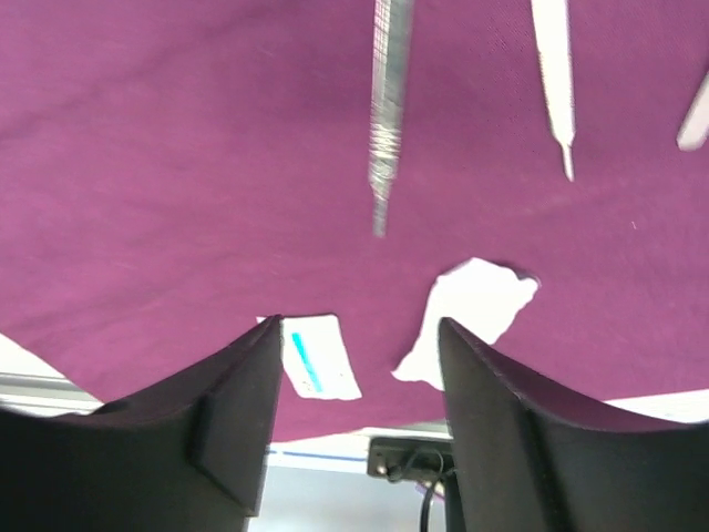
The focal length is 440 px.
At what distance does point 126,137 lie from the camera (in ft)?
0.612

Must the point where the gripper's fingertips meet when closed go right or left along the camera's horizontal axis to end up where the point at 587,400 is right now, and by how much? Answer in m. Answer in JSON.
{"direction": "right", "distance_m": 0.043}

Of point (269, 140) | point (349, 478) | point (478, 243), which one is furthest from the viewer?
point (349, 478)

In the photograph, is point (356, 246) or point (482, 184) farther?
point (356, 246)

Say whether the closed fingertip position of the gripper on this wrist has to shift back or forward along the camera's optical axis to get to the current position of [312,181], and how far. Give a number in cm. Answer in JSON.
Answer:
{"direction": "forward", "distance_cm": 4.7}

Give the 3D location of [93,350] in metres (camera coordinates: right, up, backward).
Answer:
(-0.192, -0.055, -0.307)

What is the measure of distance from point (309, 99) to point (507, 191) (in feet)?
0.305

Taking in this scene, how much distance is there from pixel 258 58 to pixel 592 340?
9.28 inches

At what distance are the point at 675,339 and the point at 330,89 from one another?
241 millimetres

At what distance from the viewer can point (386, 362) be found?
0.293 meters

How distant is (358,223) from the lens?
0.211m

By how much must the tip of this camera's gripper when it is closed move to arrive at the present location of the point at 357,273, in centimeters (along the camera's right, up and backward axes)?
(-0.2, 1.8, -8.6)

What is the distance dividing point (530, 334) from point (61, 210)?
265 mm

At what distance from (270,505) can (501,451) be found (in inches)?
21.21

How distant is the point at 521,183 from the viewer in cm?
18.8

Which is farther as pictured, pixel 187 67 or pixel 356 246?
pixel 356 246

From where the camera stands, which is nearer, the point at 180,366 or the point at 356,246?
the point at 356,246

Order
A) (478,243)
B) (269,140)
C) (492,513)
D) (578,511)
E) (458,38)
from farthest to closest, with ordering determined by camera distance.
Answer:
(478,243) → (269,140) → (458,38) → (492,513) → (578,511)

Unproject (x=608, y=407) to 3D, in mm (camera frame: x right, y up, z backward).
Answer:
(44, -24, -77)

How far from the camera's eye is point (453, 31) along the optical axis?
5.83 inches

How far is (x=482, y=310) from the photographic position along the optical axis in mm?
242

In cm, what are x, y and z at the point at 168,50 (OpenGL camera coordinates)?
(-7.2, 8.2, -15.9)

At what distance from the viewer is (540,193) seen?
19.1 cm

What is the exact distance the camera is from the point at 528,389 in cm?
8.5

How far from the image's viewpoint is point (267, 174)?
7.69 inches

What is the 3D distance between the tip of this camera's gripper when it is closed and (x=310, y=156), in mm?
80

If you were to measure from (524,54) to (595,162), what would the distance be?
2.23 inches
